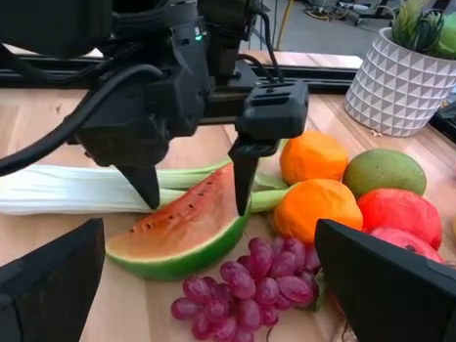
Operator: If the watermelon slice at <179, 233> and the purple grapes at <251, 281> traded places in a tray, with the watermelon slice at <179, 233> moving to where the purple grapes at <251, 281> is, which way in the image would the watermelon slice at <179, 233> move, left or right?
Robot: right
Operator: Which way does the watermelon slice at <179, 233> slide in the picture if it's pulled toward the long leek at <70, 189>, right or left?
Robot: left
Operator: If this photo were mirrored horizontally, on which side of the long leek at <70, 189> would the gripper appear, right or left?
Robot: left
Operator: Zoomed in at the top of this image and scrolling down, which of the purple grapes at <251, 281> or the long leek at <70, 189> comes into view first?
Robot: the long leek
